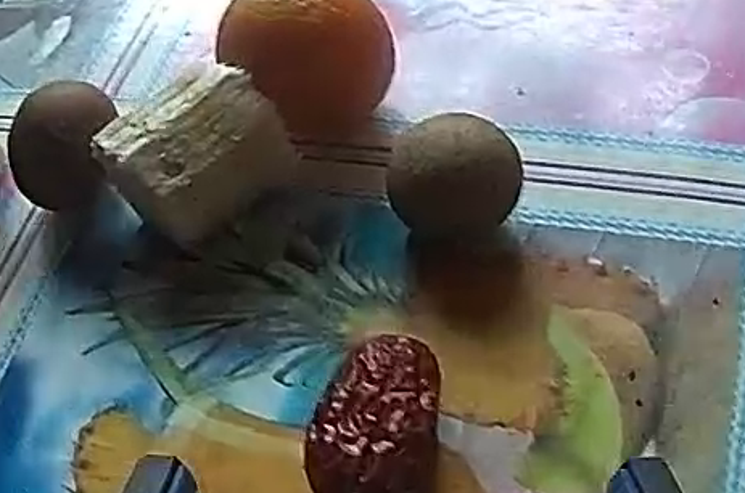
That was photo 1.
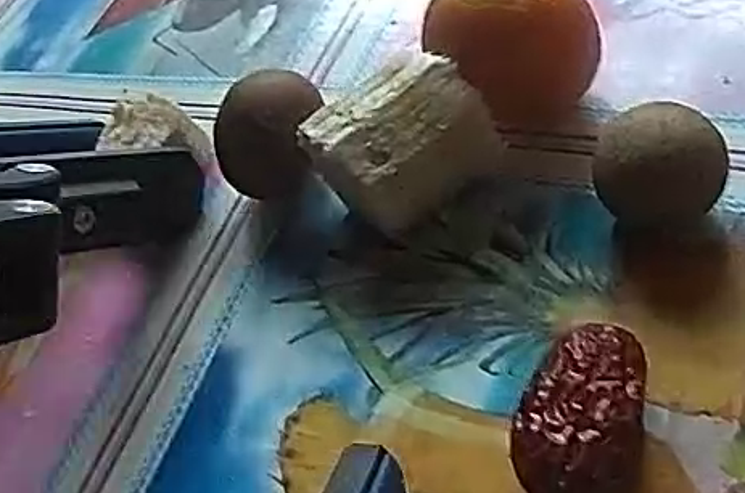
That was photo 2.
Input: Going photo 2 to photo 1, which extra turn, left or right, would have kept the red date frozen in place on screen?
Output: Left.
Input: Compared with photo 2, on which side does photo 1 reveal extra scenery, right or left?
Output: Right.
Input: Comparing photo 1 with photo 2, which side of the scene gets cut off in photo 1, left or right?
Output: Left.
